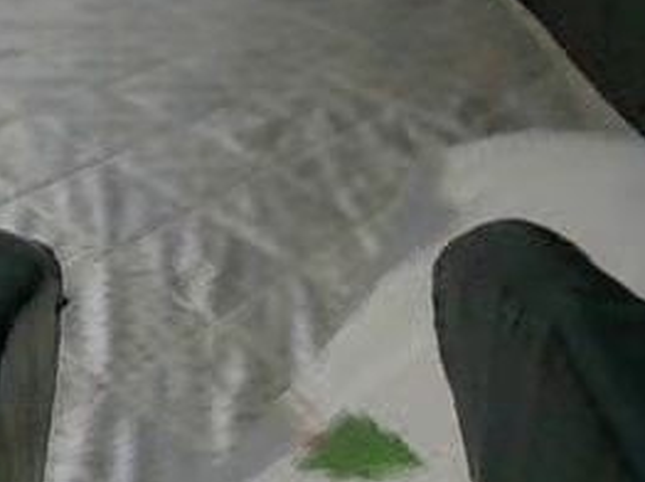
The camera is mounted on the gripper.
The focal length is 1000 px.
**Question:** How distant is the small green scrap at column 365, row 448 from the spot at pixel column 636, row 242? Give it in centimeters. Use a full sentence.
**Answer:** A straight line from the spot at pixel column 636, row 242 to the small green scrap at column 365, row 448 would be 20.4 centimeters long.

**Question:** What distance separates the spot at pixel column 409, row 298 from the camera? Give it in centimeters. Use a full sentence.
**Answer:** Seen from the camera, the spot at pixel column 409, row 298 lies at a depth of 52.4 centimeters.

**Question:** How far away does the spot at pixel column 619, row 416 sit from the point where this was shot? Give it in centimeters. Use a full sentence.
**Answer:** The camera is separated from the spot at pixel column 619, row 416 by 7.3 centimeters.

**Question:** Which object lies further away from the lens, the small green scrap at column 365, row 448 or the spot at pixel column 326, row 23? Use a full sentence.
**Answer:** Of the small green scrap at column 365, row 448 and the spot at pixel column 326, row 23, the one farther from the camera is the spot at pixel column 326, row 23.

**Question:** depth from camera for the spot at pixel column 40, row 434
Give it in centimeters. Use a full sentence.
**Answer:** Measured from the camera, the spot at pixel column 40, row 434 is 9.4 centimeters away.

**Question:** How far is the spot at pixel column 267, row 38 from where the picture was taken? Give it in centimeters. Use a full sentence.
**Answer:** The z-distance from the camera to the spot at pixel column 267, row 38 is 104.2 centimeters.

